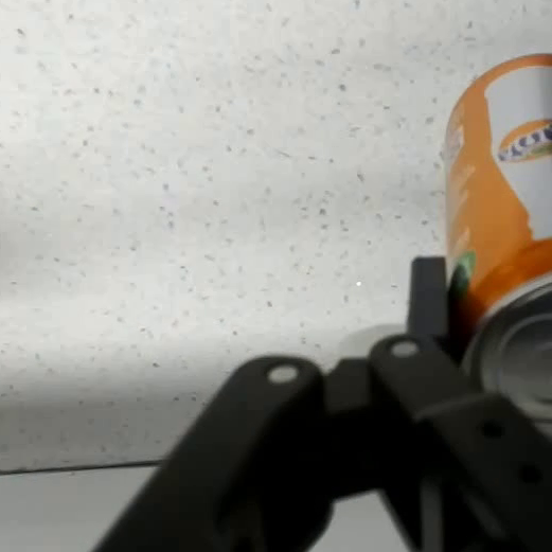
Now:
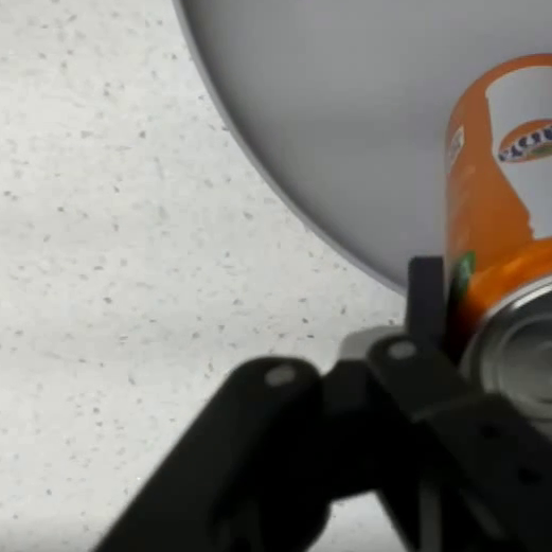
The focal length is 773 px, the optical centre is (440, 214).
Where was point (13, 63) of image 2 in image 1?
out of view
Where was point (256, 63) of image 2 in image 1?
out of view
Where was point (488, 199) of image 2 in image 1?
moved
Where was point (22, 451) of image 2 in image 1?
[245, 264]
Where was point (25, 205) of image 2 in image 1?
out of view
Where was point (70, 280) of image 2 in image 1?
[306, 68]
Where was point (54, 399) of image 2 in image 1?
[281, 204]
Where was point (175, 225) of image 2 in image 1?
out of view
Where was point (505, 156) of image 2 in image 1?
moved
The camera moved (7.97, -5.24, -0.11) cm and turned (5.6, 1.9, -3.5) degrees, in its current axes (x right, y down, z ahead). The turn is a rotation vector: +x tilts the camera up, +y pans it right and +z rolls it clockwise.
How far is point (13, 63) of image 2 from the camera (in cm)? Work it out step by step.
Match in image 1: out of view, so can't triangulate
Estimated depth: about 24.3 cm
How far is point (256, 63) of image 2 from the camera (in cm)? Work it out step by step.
Match in image 1: out of view, so can't triangulate
Estimated depth: about 22.8 cm
